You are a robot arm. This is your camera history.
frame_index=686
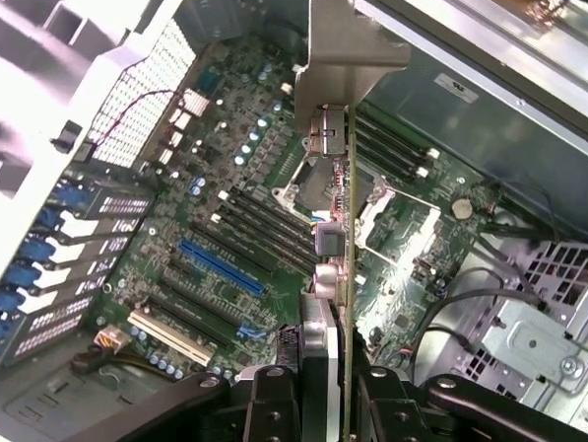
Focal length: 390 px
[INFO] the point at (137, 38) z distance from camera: 23.5 centimeters.
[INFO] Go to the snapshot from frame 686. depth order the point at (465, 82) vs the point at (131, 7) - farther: The point at (131, 7).
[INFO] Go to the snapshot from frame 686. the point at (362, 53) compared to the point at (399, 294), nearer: The point at (362, 53).
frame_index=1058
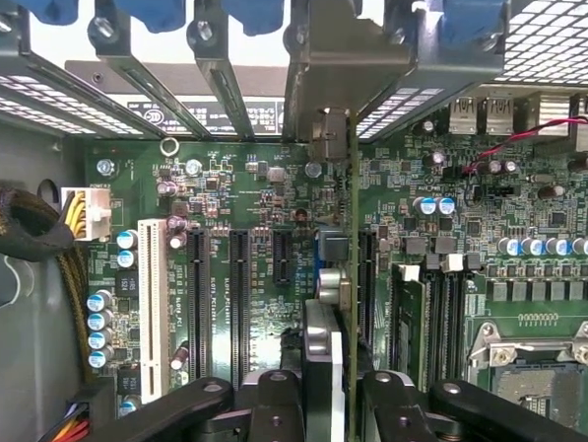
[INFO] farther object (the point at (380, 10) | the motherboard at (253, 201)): The motherboard at (253, 201).
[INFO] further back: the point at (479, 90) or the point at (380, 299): The point at (380, 299).
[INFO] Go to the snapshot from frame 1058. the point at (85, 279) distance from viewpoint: 18.6 centimeters.
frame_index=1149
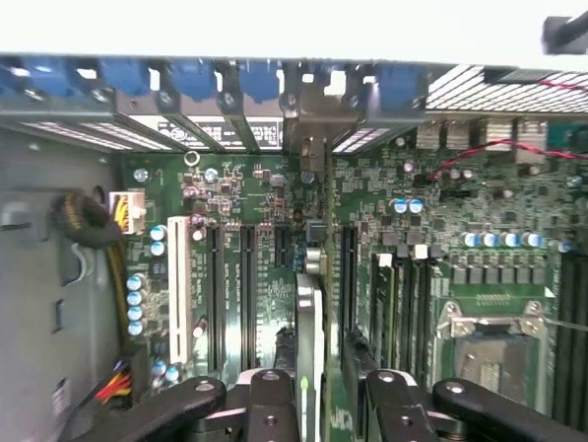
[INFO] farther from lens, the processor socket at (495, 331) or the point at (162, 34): The processor socket at (495, 331).
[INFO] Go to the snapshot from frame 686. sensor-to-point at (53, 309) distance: 30.1 centimeters.
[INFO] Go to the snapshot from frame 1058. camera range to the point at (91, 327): 18.3 centimeters.
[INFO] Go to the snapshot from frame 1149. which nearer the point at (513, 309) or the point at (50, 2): The point at (50, 2).
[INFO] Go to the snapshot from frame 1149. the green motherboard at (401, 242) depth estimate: 24.0 centimeters.
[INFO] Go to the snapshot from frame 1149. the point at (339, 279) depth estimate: 23.8 centimeters.
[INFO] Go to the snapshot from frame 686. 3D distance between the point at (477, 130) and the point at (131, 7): 34.8 centimeters.
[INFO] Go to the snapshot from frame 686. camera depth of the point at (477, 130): 29.2 centimeters.
